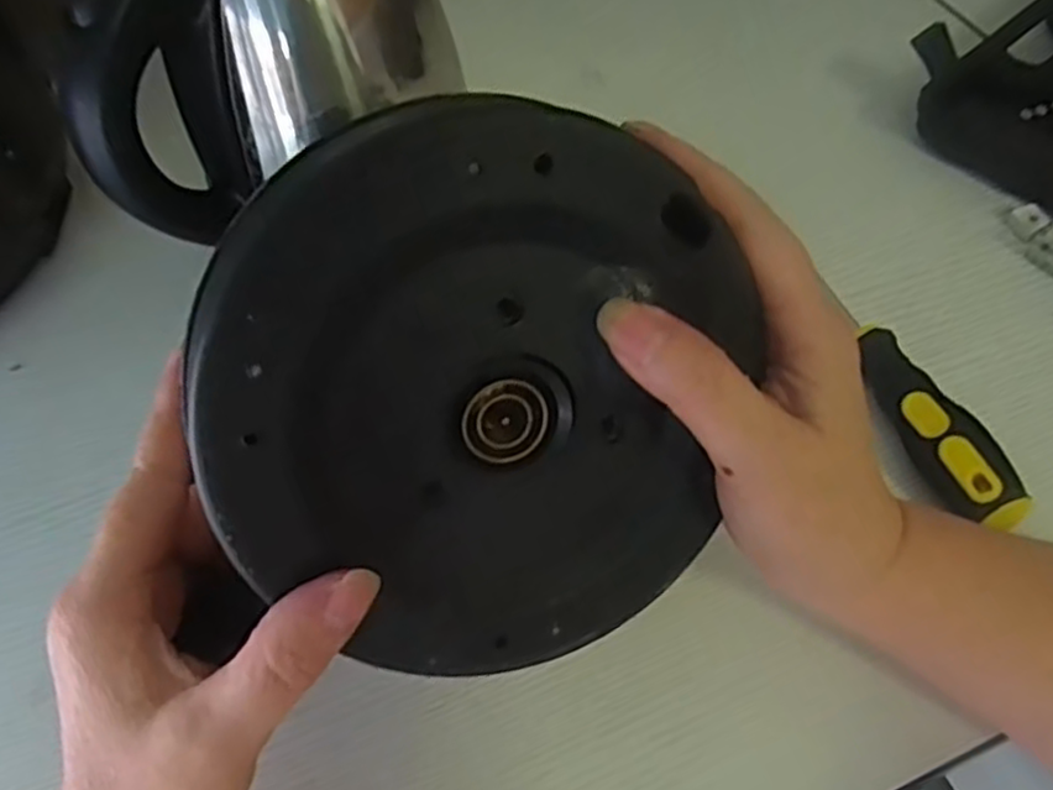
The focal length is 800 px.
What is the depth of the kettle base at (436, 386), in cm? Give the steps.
Edge pixels: (184, 368), (766, 368)
Physical span ≈ 15.1 cm
Span in pixels = 766 − 184 = 582 px
Depth = focal length × physical span / span in pixels = 800 × 15.1 / 582 = 20.8 cm
